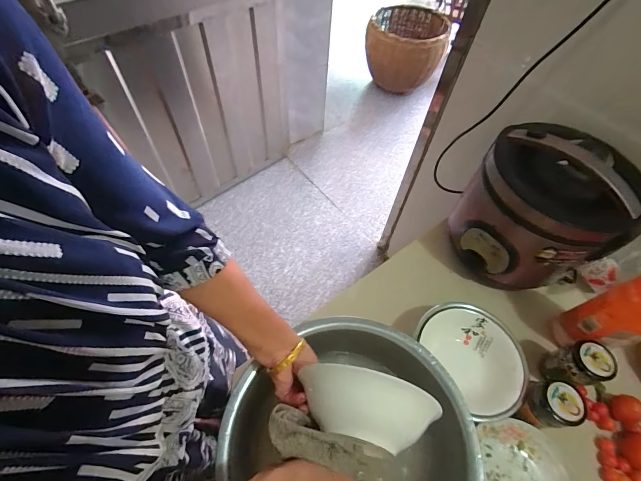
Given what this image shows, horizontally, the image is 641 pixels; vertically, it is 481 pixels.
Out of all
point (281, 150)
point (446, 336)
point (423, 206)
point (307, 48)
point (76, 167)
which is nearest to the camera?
point (76, 167)

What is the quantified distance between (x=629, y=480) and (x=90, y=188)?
2.628 feet

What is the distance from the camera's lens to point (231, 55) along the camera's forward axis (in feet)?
3.607

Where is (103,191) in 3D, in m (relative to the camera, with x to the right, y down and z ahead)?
(-0.164, -0.036, 0.243)

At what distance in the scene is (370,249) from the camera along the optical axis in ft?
4.535

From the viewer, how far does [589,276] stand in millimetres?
646

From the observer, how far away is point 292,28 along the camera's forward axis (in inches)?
50.81

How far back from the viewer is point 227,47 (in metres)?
1.077

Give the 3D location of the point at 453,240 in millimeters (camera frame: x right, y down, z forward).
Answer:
(292, 1, 690)

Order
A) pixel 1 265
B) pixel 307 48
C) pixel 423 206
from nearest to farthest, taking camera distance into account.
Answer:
pixel 1 265
pixel 423 206
pixel 307 48

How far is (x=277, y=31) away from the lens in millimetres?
1264

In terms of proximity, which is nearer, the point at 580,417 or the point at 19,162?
the point at 19,162

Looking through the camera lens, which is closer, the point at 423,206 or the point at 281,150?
the point at 423,206

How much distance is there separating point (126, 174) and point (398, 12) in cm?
207.8

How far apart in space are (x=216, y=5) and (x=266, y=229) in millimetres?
783

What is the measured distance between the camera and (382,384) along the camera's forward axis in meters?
0.321

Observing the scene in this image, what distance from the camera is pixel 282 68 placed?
138.3 cm

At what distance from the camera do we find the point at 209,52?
41.83 inches

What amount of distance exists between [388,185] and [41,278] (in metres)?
1.515

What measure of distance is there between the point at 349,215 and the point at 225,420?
3.765 ft

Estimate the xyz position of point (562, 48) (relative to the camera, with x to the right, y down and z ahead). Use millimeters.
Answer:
(432, -342, 573)

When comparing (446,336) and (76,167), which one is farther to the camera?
(446,336)

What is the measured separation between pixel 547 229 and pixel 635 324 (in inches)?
7.53
